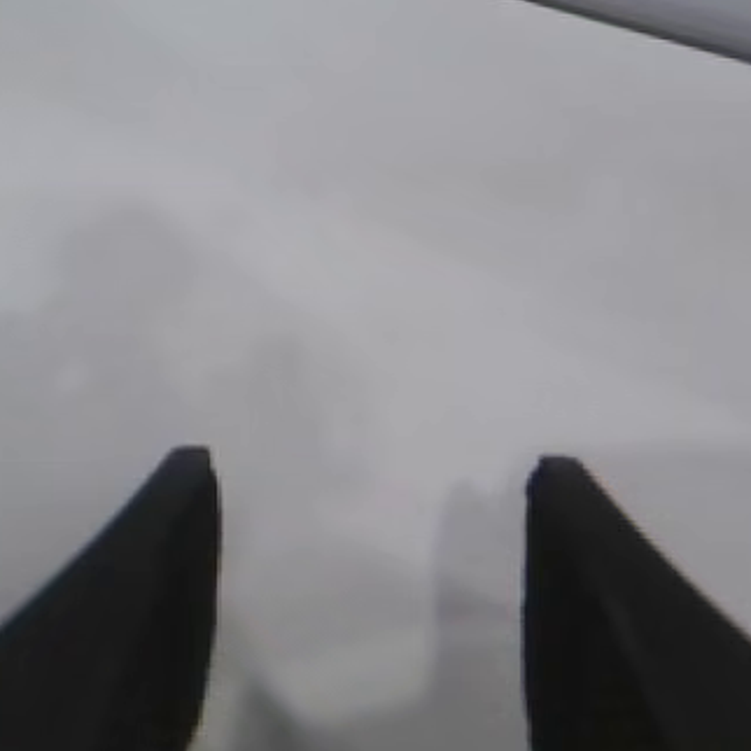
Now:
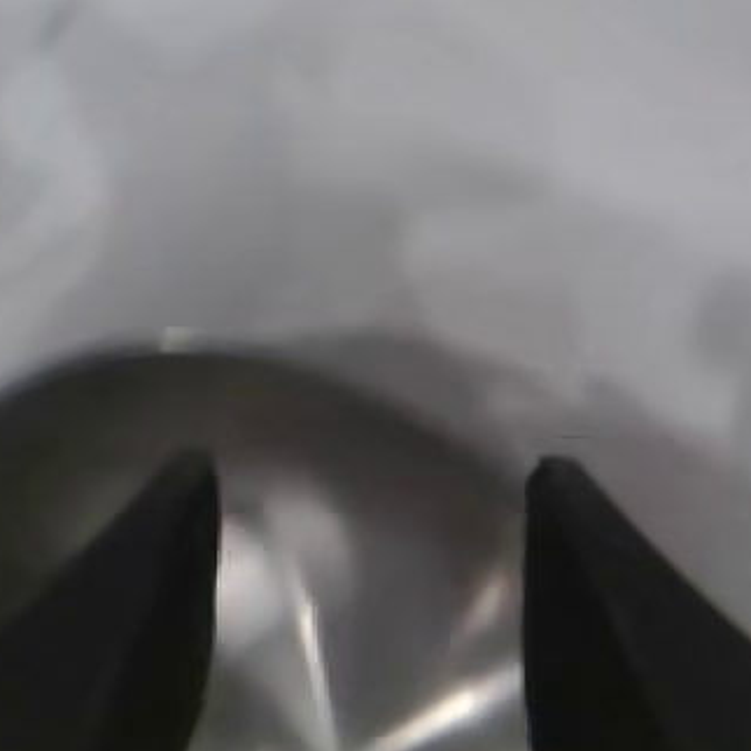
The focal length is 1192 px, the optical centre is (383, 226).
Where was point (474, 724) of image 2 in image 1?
out of view
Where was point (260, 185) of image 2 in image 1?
hidden
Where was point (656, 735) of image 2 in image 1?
on the gripper
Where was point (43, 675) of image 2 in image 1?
on the gripper
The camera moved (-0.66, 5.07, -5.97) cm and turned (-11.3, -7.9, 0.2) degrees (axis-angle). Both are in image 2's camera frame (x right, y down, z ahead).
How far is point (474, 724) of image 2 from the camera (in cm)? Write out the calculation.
Same point in image 1: out of view, so can't triangulate
Estimated depth ≈ 28.8 cm
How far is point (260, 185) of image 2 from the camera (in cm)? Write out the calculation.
Same point in image 1: hidden, so can't triangulate
Estimated depth ≈ 34.7 cm
